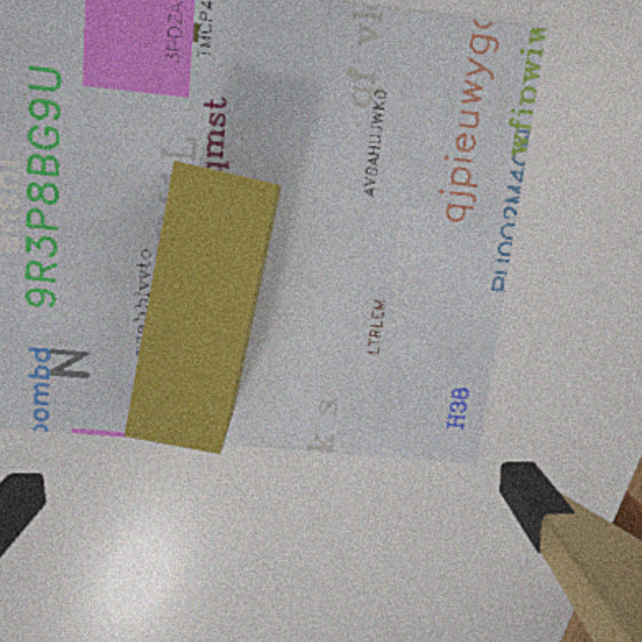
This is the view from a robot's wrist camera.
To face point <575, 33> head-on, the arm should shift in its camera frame up.
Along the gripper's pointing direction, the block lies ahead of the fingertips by 145 millimetres.
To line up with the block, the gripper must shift left.
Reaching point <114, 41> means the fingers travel 105 millimetres left, 154 millimetres up and 203 millimetres forward.
